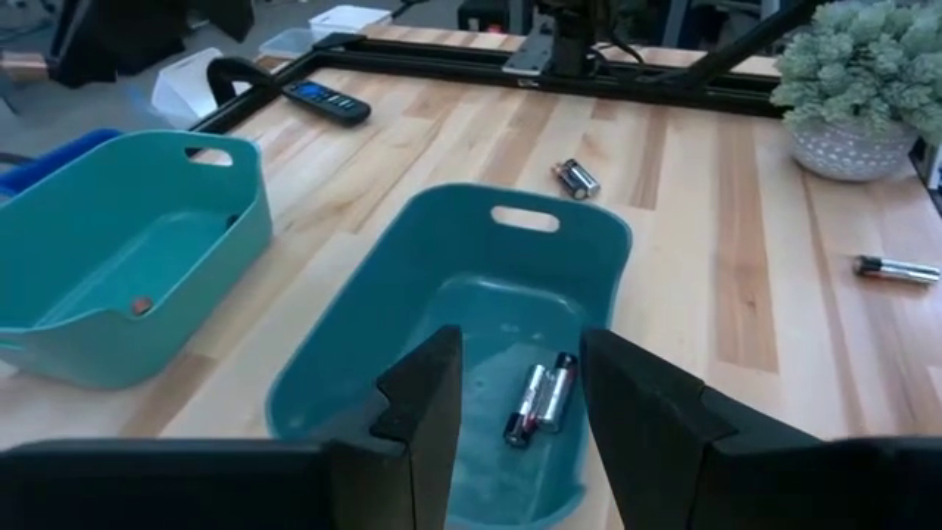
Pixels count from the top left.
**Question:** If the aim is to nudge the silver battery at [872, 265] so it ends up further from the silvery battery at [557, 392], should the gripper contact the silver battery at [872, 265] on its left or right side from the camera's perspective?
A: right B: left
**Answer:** B

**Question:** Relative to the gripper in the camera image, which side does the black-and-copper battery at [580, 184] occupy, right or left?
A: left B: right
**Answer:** B

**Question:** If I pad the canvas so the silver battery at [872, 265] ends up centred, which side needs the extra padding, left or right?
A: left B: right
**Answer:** B

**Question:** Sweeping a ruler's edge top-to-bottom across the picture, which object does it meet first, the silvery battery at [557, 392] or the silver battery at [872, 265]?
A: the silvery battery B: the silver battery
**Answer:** B

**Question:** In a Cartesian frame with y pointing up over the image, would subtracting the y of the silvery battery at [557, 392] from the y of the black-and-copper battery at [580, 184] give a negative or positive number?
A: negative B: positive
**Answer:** B

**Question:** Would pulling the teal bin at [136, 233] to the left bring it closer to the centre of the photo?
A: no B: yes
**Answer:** A

